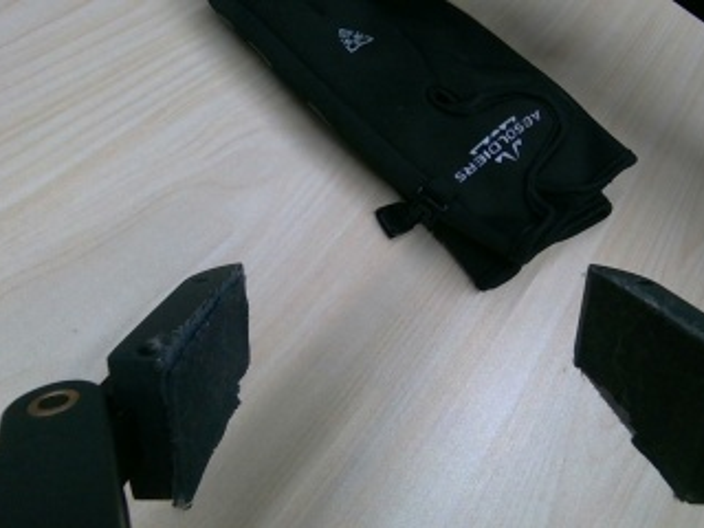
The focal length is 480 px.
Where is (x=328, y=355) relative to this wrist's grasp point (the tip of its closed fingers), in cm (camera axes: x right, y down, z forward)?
(-2.3, 2.5, 5.9)

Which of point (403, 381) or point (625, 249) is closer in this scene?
point (403, 381)

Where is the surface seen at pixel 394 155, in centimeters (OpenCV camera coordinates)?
(1.9, -4.6, 20.3)

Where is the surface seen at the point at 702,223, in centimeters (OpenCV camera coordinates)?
(18.2, -2.1, 23.8)

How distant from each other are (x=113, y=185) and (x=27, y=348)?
6.4 cm

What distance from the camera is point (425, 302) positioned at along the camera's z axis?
0.188 metres

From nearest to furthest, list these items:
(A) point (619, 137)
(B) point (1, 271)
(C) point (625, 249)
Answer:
(B) point (1, 271), (C) point (625, 249), (A) point (619, 137)

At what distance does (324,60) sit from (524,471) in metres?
0.191

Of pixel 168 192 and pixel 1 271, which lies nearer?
pixel 1 271

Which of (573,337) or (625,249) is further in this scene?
(625,249)

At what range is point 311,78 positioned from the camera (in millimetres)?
205

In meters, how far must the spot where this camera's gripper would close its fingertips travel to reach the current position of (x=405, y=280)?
0.078

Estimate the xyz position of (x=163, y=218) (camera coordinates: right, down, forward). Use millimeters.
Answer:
(-70, -17, 181)

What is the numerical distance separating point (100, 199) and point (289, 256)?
0.072 m

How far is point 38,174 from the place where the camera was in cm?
17.8

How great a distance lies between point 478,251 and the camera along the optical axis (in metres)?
0.199

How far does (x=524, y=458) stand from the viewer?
0.558ft

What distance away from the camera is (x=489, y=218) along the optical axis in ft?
0.663

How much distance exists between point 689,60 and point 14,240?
377 mm

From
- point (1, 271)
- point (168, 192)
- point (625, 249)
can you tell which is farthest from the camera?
point (625, 249)

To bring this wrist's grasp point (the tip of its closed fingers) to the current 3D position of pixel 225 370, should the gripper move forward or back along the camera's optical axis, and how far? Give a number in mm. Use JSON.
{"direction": "back", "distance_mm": 26}

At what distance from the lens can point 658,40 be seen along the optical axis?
0.976ft

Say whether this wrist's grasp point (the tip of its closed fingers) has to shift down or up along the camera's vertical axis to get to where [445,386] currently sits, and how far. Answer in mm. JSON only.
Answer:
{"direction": "down", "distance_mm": 38}

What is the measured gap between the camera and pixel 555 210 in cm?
20.6

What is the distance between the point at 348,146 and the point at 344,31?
5.7 cm

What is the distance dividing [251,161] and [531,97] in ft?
0.435

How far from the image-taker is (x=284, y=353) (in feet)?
0.554
